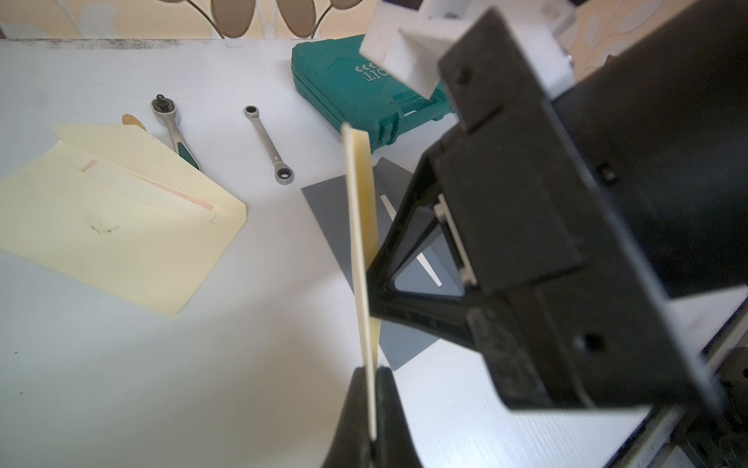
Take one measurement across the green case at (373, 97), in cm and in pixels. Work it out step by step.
Physical size ≈ 21.1 cm
Edges: (293, 48), (419, 125)
Size in pixels = √((419 - 293)² + (125 - 48)²) = 148 px
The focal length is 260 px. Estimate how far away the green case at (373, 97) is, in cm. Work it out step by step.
Depth = focal length · physical size / size in pixels = 260 · 21.1 / 148 = 37.1 cm
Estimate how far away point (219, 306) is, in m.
0.240
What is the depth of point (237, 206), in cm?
28.9
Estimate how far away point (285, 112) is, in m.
0.386
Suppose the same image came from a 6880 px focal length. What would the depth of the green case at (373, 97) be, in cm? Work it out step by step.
Depth = focal length · physical size / size in pixels = 6880 · 21.1 / 148 = 980.9 cm
